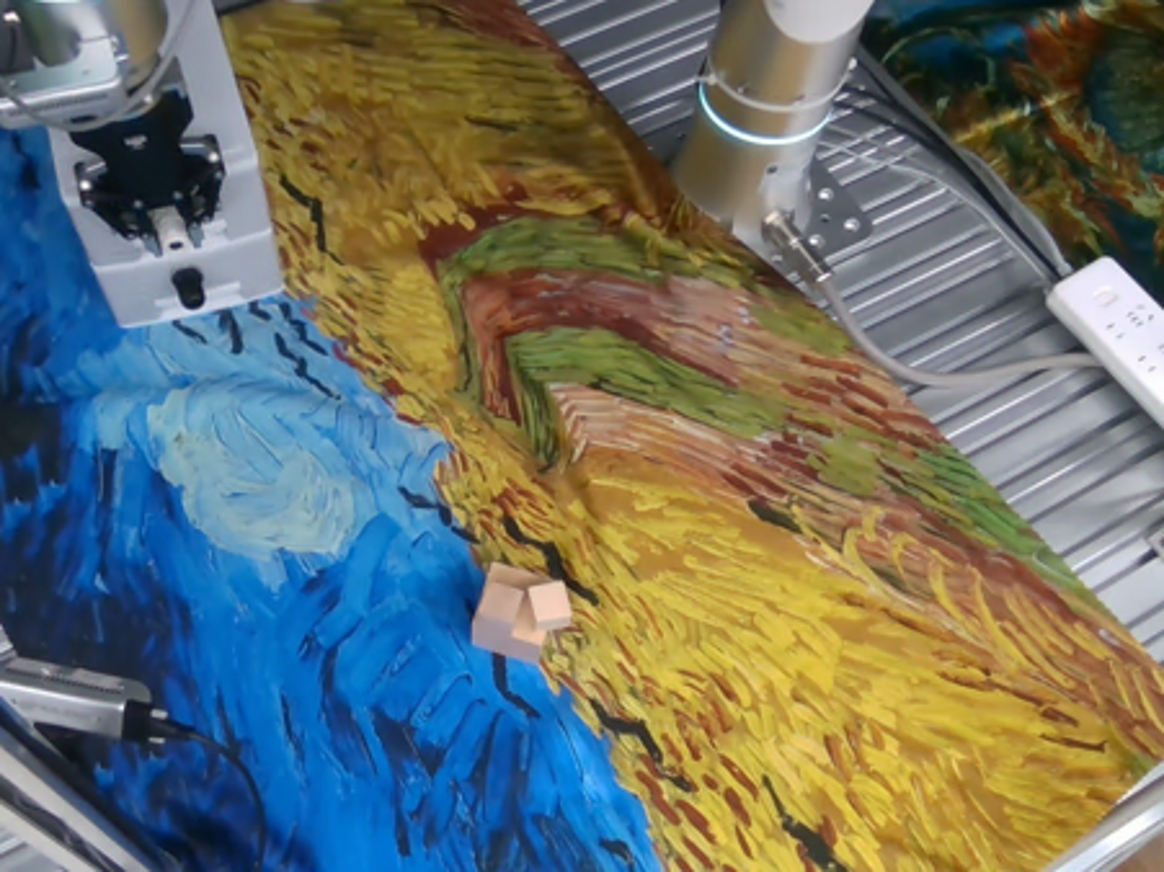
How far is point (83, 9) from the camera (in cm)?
76.1
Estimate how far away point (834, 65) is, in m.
1.023
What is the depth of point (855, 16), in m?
0.973
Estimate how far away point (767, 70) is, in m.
1.023
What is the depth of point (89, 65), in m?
0.799
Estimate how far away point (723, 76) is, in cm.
106.5
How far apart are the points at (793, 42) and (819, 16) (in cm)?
3.3
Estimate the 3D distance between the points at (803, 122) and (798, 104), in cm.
2.9
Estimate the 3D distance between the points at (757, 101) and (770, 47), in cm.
6.3
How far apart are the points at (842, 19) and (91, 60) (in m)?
0.590
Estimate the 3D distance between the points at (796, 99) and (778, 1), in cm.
11.2
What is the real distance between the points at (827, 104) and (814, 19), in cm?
12.3
